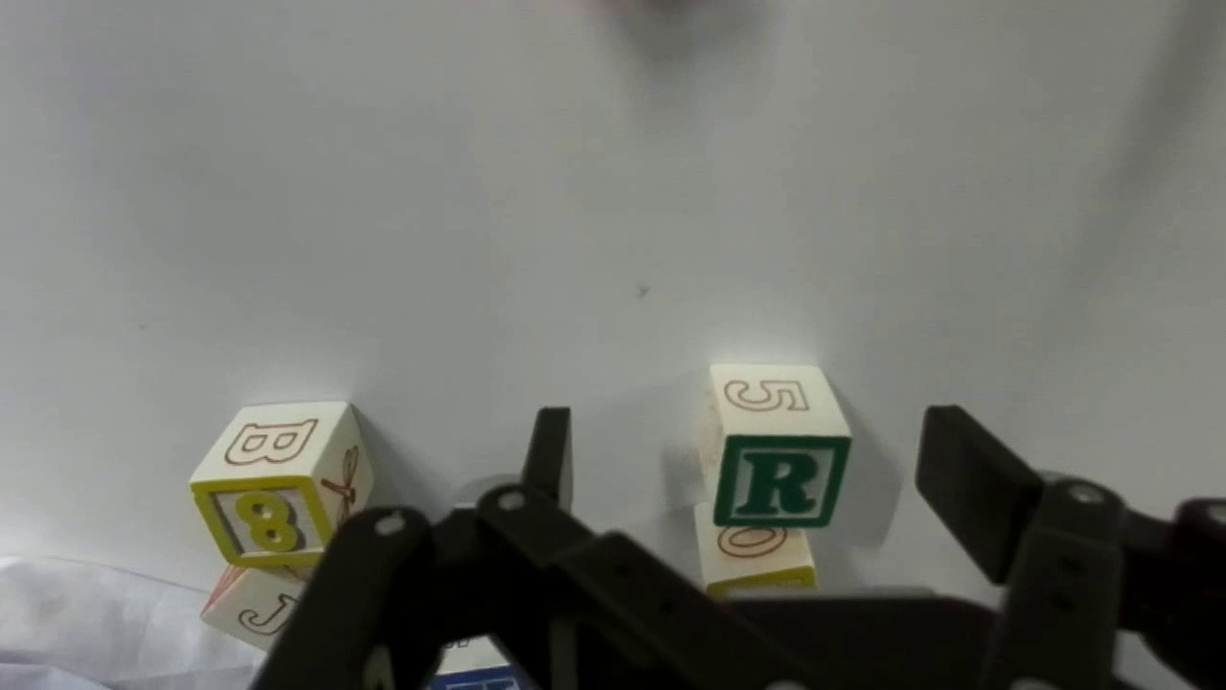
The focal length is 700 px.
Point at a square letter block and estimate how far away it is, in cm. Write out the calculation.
Location: (283, 480)
Opposite edges: (192, 489), (372, 481)
Span in pixels = √((372 - 192)² + (489 - 481)²) = 180 px
Physical span ≈ 4.4 cm
Distance = focal length · physical span / span in pixels = 700 · 4.4 / 180 = 17.1 cm
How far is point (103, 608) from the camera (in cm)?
21.0
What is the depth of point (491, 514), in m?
0.113
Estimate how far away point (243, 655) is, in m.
0.218
